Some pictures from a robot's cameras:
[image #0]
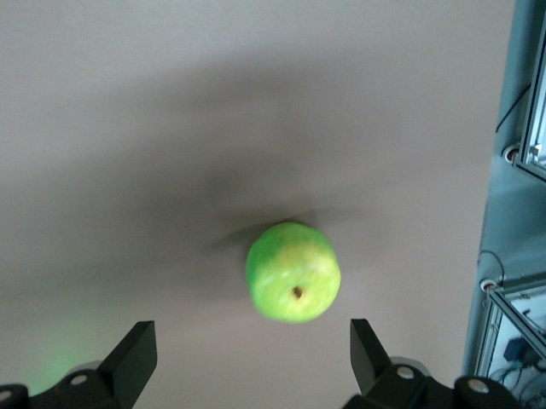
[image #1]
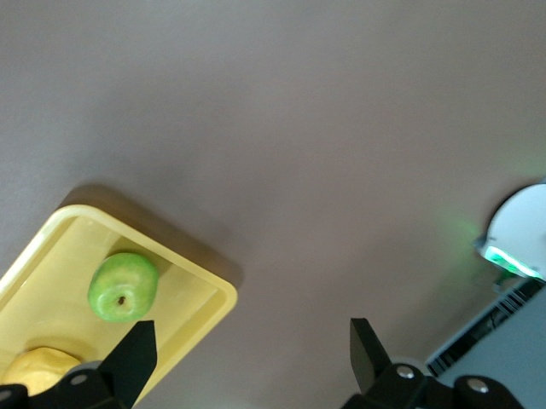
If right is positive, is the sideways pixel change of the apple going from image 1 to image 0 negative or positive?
positive
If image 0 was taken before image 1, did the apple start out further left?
no
